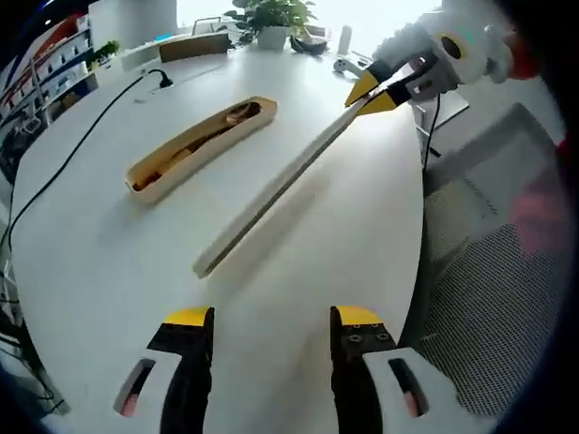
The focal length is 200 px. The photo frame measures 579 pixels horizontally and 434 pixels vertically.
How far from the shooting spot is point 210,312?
3.82 inches

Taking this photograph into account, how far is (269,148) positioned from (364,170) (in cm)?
12.8

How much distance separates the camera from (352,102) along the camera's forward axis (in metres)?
0.172

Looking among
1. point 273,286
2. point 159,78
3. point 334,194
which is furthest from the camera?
point 159,78

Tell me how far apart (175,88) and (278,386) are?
555mm

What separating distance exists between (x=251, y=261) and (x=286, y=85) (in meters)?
0.401

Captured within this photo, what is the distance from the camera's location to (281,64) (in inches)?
19.80

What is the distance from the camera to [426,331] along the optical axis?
6.93 inches

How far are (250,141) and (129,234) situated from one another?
18.6cm

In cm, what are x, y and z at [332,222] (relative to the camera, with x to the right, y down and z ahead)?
(4.3, 0.6, 19.5)

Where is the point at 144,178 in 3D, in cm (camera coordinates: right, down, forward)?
(-16.4, -4.4, 17.8)

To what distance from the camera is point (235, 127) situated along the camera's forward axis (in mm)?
220

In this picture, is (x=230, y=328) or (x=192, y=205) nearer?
(x=230, y=328)

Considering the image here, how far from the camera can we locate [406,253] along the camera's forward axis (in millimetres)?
189

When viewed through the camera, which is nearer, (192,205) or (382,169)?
(192,205)

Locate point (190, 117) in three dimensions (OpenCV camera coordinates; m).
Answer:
(-0.161, -0.164, 0.267)

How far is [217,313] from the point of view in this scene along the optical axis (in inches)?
5.24

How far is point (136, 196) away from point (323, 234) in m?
0.192

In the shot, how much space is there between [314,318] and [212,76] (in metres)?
0.550

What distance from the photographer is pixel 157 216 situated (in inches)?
6.58

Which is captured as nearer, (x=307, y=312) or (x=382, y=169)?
(x=307, y=312)

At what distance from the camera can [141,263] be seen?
0.139 meters

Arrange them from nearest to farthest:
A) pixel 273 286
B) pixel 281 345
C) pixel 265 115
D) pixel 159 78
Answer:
1. pixel 281 345
2. pixel 273 286
3. pixel 265 115
4. pixel 159 78
